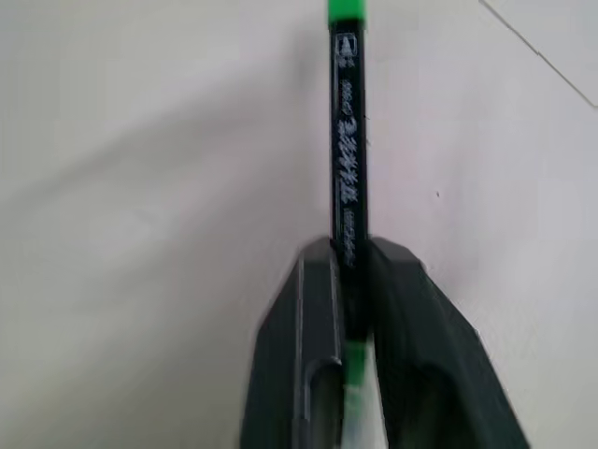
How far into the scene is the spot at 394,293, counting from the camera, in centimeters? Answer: 6.8 centimeters
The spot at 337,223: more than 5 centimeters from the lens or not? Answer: Yes
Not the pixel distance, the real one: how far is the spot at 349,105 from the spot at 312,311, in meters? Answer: 0.052 meters
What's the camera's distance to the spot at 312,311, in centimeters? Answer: 6.5 centimeters
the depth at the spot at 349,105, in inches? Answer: 3.5 inches
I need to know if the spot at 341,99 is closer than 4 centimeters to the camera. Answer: No
